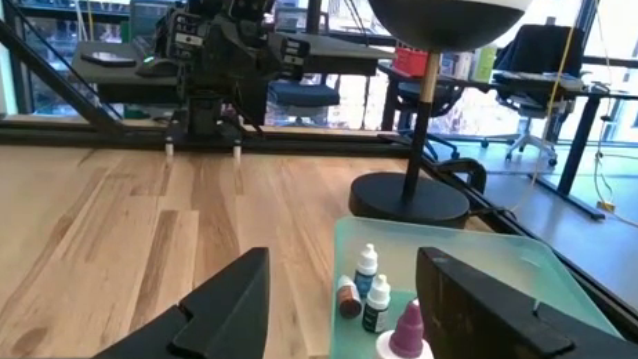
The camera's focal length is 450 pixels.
what depth is point (21, 312) at
I need it in centimetres. Tell me briefly.
From the lens, point (21, 312) is about 33.5 centimeters away.

Does point (495, 153) lie farther from the camera than point (417, 338)? Write 1 for yes and 0 for no.
1

Tell which is farther away: point (419, 343) or point (131, 69). Tell me briefly.
Measured from the camera, the farther of point (419, 343) and point (131, 69) is point (131, 69).

How far from the camera would you say point (605, 159) is? I need it in centimetres. Tell me briefly.
Along the camera's viewing axis, point (605, 159) is 414.8 centimeters out.

